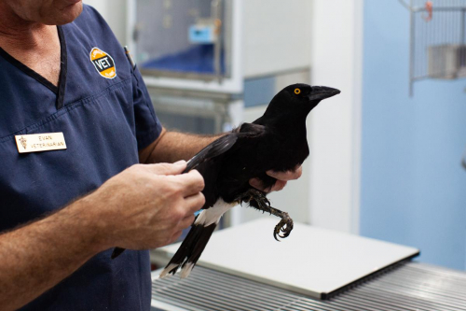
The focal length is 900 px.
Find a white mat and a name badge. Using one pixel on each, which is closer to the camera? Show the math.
White mat: pixel (297, 257), depth ≈ 167.1 cm
Name badge: pixel (40, 142), depth ≈ 129.9 cm
Comparison: 129.9 < 167.1
Closer to the camera: name badge
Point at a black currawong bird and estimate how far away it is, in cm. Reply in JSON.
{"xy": [248, 164], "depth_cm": 135.9}
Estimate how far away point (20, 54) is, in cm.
134.8
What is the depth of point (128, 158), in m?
1.436
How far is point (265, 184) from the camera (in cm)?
140.4
